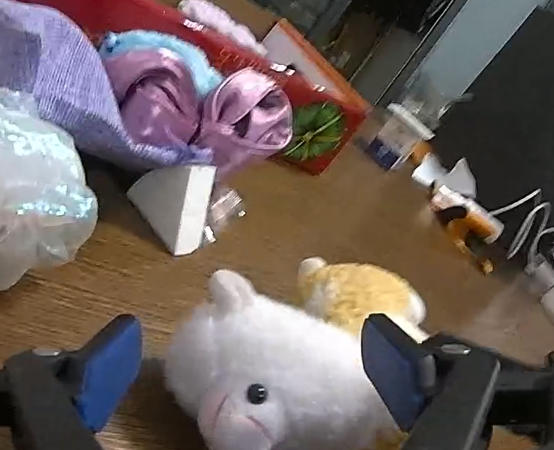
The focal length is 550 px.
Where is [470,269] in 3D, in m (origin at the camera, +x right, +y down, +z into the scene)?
(0.199, 0.047, 0.543)

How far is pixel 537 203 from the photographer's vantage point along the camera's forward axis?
2.190 feet

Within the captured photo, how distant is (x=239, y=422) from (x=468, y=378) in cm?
7.6

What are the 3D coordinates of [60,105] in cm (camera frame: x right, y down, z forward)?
(-8.5, -4.6, 20.0)

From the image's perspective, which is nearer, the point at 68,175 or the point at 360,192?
the point at 68,175

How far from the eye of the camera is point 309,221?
387 millimetres

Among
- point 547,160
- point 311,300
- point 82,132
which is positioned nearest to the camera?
point 82,132

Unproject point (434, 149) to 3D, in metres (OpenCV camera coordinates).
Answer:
(0.256, -0.121, 0.866)

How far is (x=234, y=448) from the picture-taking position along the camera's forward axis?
5.84 inches

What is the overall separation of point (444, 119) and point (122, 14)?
670 mm

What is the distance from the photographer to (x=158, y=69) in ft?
0.84

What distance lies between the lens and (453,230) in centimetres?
60.0

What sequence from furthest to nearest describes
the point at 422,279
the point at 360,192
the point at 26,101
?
the point at 360,192 > the point at 422,279 > the point at 26,101

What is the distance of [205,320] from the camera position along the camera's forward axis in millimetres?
171

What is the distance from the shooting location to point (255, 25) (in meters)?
0.60

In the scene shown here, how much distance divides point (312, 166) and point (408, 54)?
2346mm

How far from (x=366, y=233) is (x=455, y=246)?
0.606ft

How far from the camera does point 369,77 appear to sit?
2.71 m

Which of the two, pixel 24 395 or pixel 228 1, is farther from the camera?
pixel 228 1

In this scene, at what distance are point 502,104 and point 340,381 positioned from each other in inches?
28.74

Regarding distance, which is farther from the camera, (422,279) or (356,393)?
(422,279)

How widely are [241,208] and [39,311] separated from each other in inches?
6.55

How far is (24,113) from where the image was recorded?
173 mm
